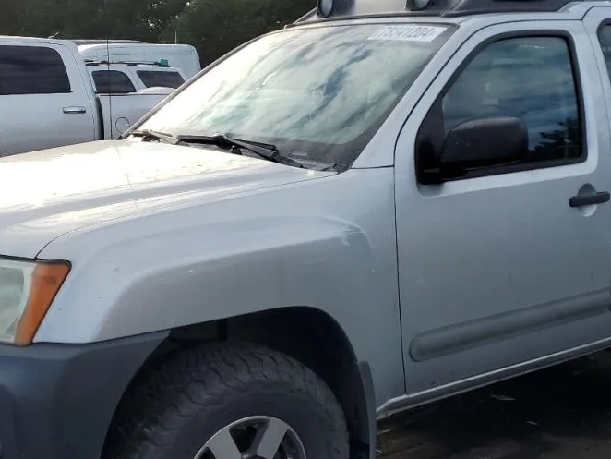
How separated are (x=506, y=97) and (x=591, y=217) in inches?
24.2

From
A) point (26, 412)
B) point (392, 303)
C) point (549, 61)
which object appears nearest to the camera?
point (26, 412)

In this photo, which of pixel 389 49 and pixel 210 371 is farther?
pixel 389 49

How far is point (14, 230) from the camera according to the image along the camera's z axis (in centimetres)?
285

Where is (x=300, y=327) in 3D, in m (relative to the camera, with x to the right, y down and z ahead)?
(-0.02, 0.33, 3.39)

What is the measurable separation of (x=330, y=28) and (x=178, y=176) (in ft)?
4.17

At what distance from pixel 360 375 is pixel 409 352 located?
26cm

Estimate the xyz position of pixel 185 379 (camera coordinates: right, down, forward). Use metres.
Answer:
(-0.35, 0.44, 2.92)

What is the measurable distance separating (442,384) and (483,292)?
375mm

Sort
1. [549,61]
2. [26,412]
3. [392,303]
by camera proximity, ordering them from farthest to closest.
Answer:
1. [549,61]
2. [392,303]
3. [26,412]

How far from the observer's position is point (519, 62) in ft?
13.0

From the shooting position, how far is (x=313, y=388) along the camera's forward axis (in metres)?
3.15

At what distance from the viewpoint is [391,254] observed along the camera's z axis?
3389mm

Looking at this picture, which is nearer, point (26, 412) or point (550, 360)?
point (26, 412)

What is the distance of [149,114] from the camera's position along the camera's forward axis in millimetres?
4630

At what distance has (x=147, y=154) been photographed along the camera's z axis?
3.80 meters

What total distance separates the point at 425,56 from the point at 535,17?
0.64m

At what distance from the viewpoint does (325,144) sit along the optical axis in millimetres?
3533

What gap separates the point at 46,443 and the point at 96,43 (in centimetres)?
1557

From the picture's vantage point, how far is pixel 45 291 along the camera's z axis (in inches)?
106

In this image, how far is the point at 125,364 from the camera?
2.74 metres

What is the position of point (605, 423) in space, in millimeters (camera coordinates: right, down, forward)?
(1473, 951, 4817)

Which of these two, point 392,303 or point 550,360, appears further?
point 550,360
